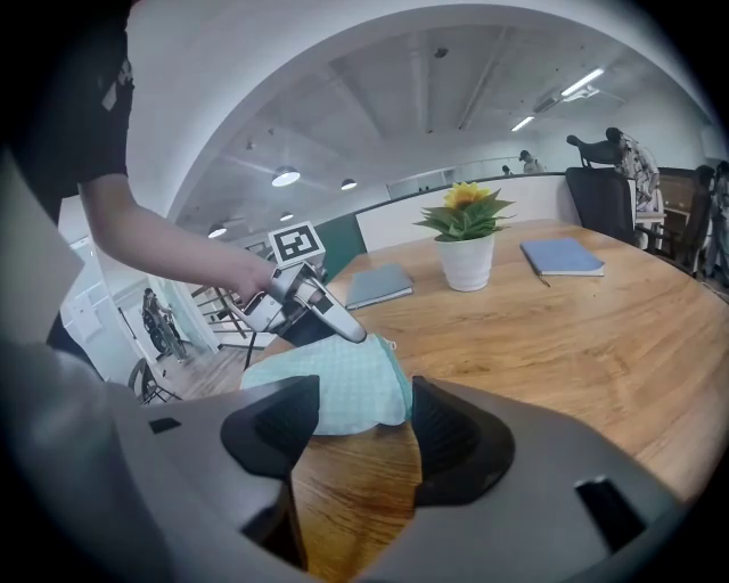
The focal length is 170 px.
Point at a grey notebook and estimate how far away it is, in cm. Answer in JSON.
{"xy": [383, 284], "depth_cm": 41.2}
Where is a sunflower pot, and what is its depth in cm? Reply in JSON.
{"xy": [467, 260], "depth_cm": 25.3}
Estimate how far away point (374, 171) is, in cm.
444.9
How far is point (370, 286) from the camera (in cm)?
42.7
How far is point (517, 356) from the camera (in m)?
0.144
